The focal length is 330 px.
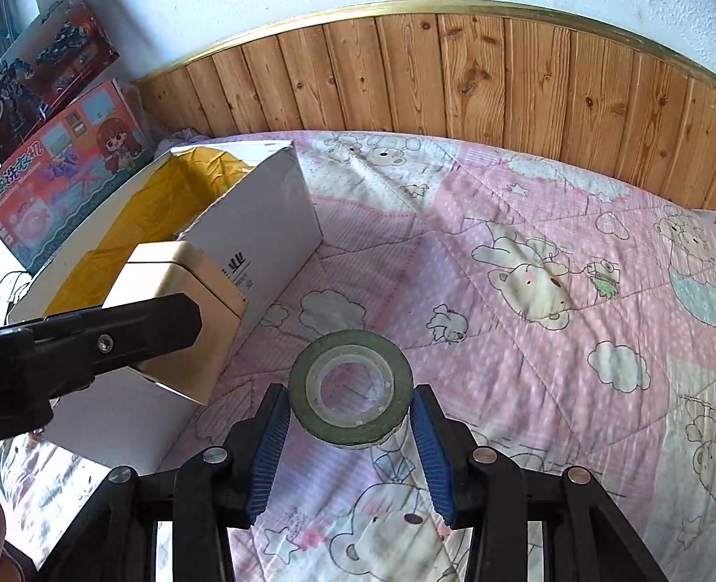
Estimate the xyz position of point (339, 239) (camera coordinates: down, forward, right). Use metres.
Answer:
(-0.055, 0.349, -0.020)

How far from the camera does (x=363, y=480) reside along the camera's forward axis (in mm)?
191

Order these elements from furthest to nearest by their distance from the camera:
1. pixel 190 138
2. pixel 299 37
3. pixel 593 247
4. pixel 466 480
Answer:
pixel 190 138
pixel 299 37
pixel 593 247
pixel 466 480

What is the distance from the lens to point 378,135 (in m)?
0.497

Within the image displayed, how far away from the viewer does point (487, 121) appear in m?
0.419

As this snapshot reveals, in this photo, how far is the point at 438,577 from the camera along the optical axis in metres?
0.143

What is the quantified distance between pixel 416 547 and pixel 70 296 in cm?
41.2

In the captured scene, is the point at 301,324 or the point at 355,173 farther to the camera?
the point at 355,173

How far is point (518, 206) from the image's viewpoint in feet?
1.124

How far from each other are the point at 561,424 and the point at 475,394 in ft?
0.231

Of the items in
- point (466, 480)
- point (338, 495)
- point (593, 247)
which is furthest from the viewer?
point (593, 247)

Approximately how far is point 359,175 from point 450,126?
0.177 metres

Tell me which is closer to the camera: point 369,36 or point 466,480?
point 466,480

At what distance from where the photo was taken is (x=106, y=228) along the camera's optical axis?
11.84 inches

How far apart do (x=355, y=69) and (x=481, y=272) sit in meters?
0.387

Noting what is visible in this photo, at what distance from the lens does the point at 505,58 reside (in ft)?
1.086

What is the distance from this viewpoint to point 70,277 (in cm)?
26.6

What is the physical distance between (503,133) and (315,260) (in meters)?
0.345

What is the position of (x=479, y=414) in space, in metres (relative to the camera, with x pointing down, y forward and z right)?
(0.085, 0.207, 0.085)

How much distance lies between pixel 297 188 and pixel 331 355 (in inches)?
7.84

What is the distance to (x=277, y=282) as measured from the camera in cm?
30.0

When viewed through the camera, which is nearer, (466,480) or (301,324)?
(466,480)

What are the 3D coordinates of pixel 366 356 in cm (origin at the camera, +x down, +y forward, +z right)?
(2.6, 13.0, 0.3)
